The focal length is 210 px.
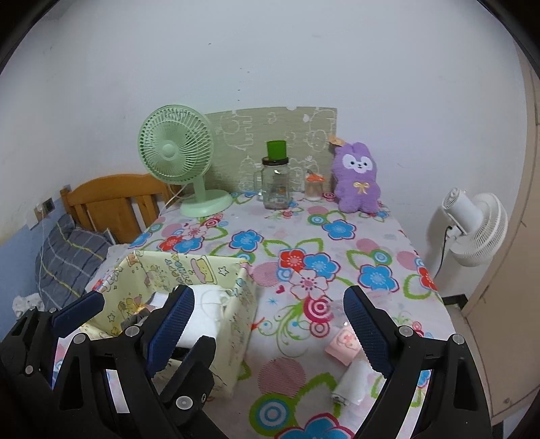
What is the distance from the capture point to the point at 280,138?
1.998 feet

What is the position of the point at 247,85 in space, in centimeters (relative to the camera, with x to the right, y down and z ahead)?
(-6.3, -44.9, 52.5)

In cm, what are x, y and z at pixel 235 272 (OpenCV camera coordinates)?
(-4.3, 5.2, 26.3)

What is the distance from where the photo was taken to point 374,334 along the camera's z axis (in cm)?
7.3

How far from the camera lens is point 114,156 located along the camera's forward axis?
690 millimetres

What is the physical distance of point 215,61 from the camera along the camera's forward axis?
48.2 centimetres

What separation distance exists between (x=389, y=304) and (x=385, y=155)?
1.680ft

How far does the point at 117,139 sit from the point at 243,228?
0.708 meters

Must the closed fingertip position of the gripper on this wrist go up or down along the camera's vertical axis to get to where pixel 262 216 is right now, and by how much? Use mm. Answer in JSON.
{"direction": "up", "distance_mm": 76}

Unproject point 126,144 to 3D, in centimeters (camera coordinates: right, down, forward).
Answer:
(-58.6, -36.1, 65.7)

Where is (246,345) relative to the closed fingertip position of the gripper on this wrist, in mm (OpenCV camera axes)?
(-30, 118, 120)

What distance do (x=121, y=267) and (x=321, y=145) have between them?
2.014 feet

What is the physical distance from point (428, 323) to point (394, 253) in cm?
18.4

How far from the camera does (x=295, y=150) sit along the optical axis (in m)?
0.623

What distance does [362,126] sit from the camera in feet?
1.782

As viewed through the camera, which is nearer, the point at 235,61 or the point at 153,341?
the point at 153,341

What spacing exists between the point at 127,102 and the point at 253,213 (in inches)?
27.23

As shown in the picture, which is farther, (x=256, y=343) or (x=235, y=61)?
(x=235, y=61)

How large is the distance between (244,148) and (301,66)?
32.9cm

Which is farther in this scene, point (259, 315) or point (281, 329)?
point (259, 315)

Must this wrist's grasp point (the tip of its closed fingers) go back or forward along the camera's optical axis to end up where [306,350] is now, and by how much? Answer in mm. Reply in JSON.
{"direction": "forward", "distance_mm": 109}

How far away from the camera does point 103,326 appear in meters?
0.194

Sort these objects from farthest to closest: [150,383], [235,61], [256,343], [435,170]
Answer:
[435,170], [235,61], [256,343], [150,383]

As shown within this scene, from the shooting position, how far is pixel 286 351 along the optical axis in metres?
0.239

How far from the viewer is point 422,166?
1.852 ft

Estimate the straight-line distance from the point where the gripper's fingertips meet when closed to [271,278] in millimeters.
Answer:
235

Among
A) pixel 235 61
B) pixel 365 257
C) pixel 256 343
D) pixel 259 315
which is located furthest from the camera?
pixel 235 61
